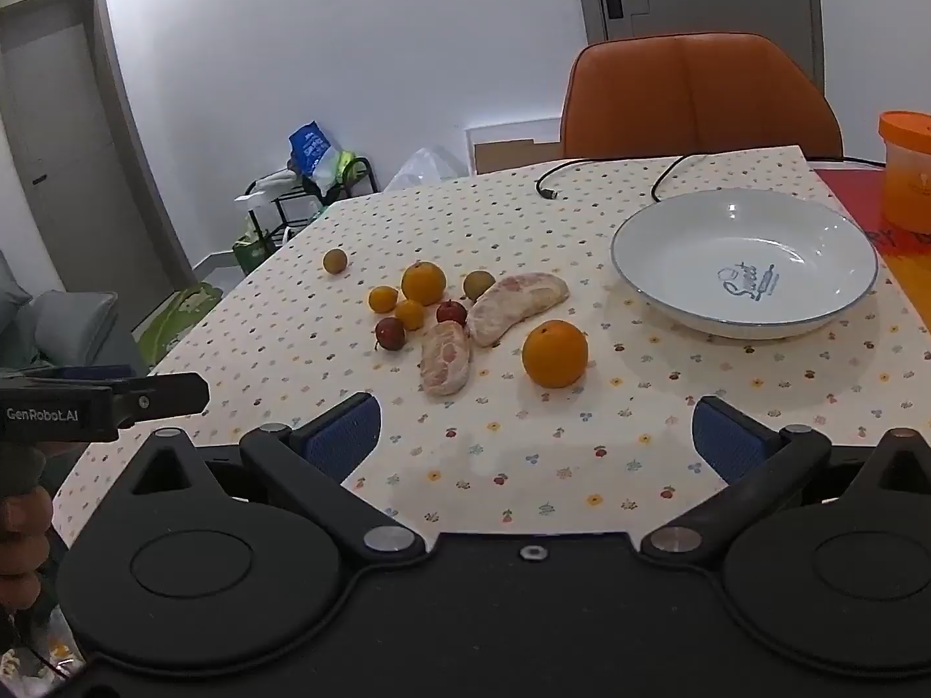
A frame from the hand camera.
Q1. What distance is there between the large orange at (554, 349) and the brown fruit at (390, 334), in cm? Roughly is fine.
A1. Around 14 cm.

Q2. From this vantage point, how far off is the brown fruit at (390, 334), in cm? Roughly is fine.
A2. Its depth is about 36 cm.

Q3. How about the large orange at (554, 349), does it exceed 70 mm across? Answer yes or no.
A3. No.

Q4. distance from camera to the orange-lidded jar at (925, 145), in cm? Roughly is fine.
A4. Somewhere near 33 cm.

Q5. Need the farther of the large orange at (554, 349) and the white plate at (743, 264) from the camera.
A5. The white plate lies farther out.

